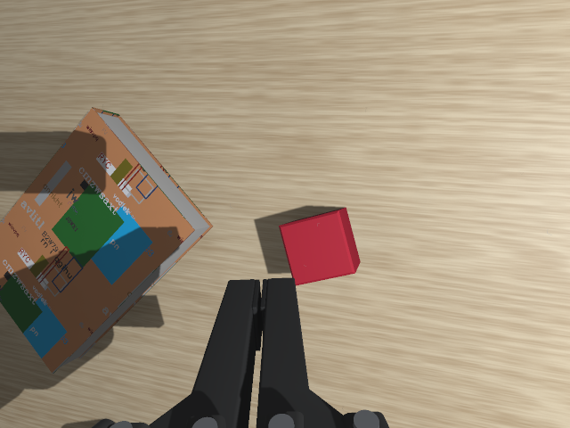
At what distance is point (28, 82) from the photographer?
34.0 centimetres

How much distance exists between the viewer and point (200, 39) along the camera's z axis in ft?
0.954

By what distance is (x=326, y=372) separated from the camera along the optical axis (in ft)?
0.920

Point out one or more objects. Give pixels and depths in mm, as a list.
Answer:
- cube [320,247]: 234 mm
- book [88,239]: 297 mm

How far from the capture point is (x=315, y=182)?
27.3cm

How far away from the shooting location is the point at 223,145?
11.47 inches

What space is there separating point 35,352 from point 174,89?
0.909 ft

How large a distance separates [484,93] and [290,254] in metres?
0.162

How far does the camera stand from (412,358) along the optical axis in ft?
0.860

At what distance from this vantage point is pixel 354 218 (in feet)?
0.876

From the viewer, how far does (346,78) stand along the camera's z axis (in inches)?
10.31

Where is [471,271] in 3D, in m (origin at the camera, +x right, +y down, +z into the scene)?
(0.125, 0.038, 0.248)

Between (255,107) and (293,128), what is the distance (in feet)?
0.112

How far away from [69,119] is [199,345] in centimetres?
22.3

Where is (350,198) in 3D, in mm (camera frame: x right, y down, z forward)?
(47, -11, 267)
